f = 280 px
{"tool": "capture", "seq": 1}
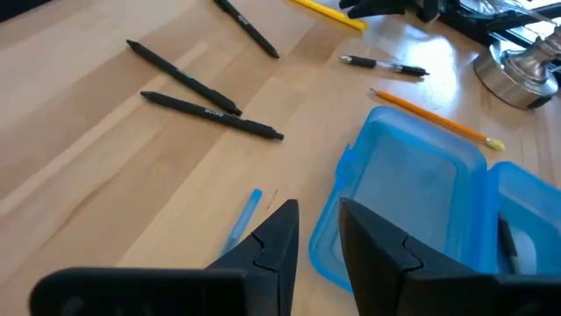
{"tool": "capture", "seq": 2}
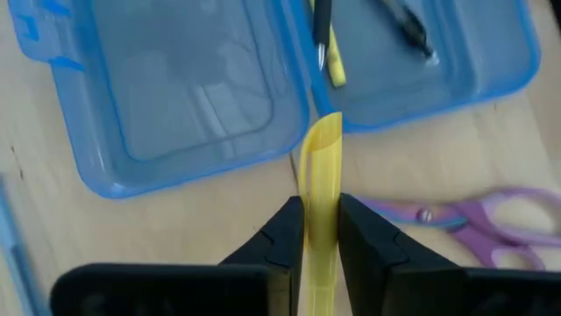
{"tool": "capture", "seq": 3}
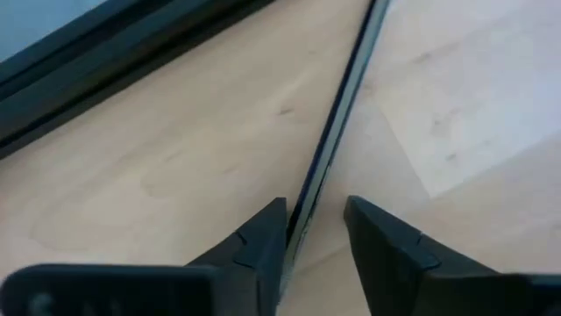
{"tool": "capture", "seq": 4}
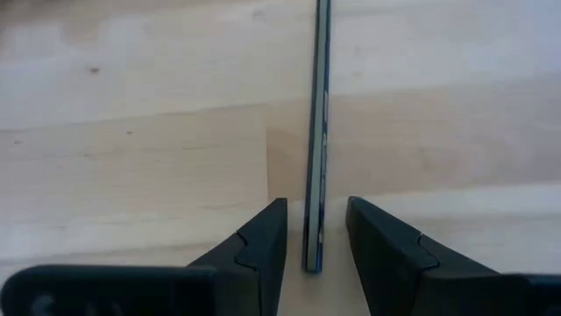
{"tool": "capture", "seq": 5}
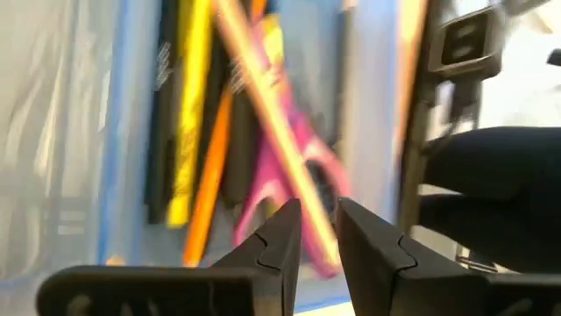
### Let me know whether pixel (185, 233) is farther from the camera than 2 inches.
Yep.

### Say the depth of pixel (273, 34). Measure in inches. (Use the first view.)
15.2 inches.

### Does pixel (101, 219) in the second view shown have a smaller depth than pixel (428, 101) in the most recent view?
Yep.

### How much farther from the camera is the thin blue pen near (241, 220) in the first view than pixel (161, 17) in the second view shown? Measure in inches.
1.9 inches.

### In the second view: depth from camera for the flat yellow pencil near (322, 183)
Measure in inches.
3.9 inches.

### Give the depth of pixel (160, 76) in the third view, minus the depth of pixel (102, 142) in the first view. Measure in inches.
-5.5 inches.

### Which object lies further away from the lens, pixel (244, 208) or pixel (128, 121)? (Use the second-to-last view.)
Pixel (128, 121).

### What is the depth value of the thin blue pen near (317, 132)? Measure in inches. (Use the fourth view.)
4.7 inches.

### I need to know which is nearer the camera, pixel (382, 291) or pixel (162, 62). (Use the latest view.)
Pixel (382, 291).

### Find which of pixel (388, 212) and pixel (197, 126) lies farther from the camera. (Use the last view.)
Pixel (388, 212).

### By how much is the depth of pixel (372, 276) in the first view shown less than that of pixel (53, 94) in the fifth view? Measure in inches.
2.0 inches.

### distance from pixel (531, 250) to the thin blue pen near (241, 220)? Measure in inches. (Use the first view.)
12.8 inches.

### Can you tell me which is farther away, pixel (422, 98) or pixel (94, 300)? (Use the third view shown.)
Pixel (422, 98).

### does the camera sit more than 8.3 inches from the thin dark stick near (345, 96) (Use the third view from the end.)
Nope.

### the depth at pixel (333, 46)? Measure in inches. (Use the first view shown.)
16.1 inches.

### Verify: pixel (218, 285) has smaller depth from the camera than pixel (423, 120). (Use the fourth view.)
Yep.

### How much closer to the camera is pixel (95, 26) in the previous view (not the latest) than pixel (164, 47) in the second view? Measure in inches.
1.3 inches.

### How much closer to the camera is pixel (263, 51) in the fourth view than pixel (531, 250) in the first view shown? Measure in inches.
6.9 inches.

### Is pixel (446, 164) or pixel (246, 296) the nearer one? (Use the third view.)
Pixel (246, 296).

